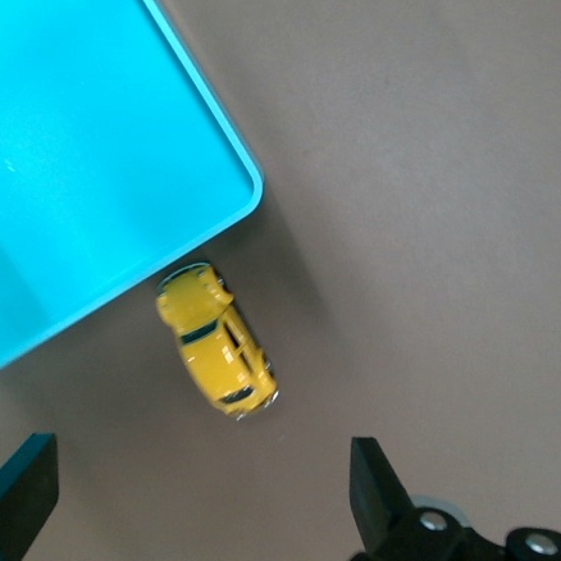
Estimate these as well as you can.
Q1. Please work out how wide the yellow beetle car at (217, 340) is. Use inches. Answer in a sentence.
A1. A gripper closing on the yellow beetle car at (217, 340) needs an opening of about 1.9 inches.

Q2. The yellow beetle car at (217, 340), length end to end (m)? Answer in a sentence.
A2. From one end to the other, the yellow beetle car at (217, 340) is roughly 0.112 metres.

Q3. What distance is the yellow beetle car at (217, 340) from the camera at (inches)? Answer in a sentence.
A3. The yellow beetle car at (217, 340) lies at roughly 12.5 inches from the camera.

